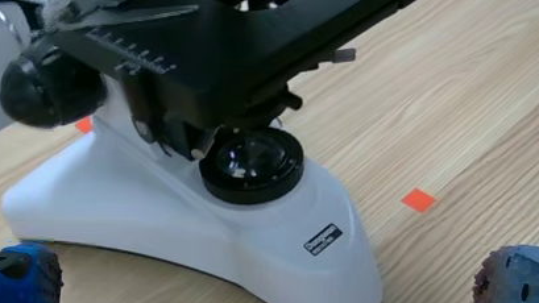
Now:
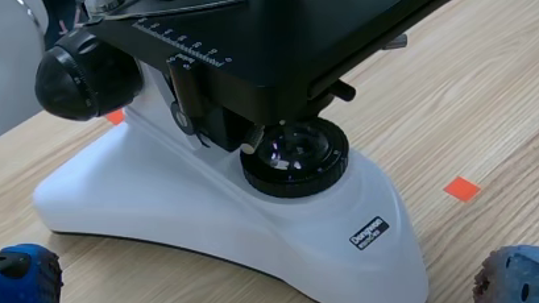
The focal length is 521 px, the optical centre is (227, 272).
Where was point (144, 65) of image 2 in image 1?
[105, 75]
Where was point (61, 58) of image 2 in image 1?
[24, 68]
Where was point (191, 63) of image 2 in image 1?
[137, 70]
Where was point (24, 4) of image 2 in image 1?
[5, 19]
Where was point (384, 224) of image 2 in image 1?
[337, 231]
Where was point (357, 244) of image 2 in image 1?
[311, 250]
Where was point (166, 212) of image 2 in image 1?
[129, 219]
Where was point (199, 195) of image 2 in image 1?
[161, 203]
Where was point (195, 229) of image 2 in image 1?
[157, 236]
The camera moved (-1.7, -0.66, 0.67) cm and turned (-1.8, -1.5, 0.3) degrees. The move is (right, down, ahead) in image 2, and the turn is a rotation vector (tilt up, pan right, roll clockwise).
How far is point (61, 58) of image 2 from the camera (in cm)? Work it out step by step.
In image 1: (24, 68)
Lens distortion: small
Corrected for the turn = (24, 68) rotated by (1.8, 1.5, -0.3) degrees = (36, 52)
Disparity in x = 36 - 61 = -25 px
Pixels from centre = 36 - 227 = -191 px
Depth = (focal length * move right - pixels from centre * move ahead) / disparity = (521 * (-1.7) - (-191) * 0.67) / (-25) = (-885.7 - (-127.97)) / (-25) = -757.73 / (-25) = 30.3 cm
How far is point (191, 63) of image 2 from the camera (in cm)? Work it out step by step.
In image 1: (137, 70)
Lens distortion: small
Corrected for the turn = (137, 70) rotated by (1.8, 1.5, -0.3) degrees = (149, 52)
Disparity in x = 149 - 191 = -42 px
Pixels from centre = 149 - 227 = -78 px
Depth = (focal length * move right - pixels from centre * move ahead) / disparity = (521 * (-1.7) - (-78) * 0.67) / (-42) = (-885.7 - (-52.26)) / (-42) = -833.44 / (-42) = 19.8 cm
